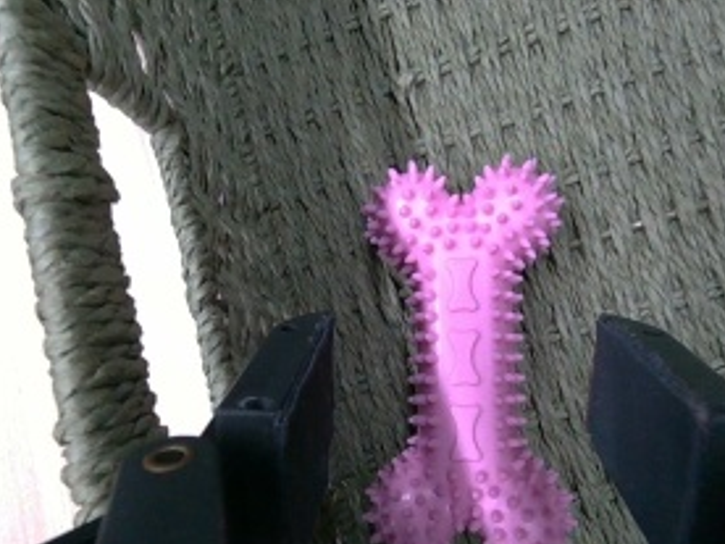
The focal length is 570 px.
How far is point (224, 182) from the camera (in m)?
0.165
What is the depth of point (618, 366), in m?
0.092
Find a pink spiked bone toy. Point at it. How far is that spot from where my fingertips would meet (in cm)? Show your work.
Where the fingertips would meet: at (451, 345), depth ~ 11.2 cm
Pink spiked bone toy: at (466, 479), depth ~ 15.5 cm
Ahead = object depth - fingertip depth = 15.5 - 11.2 = 4.3 cm
Right of the fingertips ~ 0.7 cm
Down from the fingertips ~ 3.9 cm
Straight-line distance = sqrt(ahead**2 + right**2 + down**2) = sqrt(4.3**2 + 0.7**2 + 3.9**2) = 5.8 cm
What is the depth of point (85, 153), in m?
0.093
